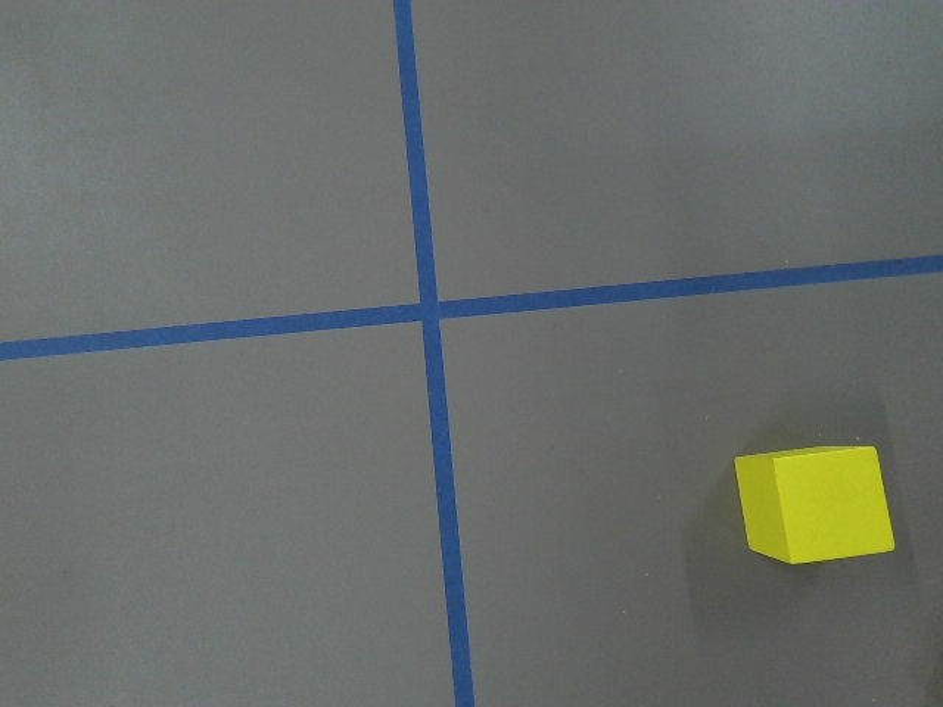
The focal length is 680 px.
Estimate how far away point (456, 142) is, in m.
0.397
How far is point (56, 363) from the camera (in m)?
0.380
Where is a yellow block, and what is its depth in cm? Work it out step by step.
Location: (814, 501)
Edge pixels: (743, 513), (883, 494)
Span in the image = sqrt((883 - 743)**2 + (513 - 494)**2) = 141 px
Actual span ~ 6.7 cm
Depth = focal length * actual span / span in the image = 680 * 6.7 / 141 = 32.3 cm
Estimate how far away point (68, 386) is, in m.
0.379
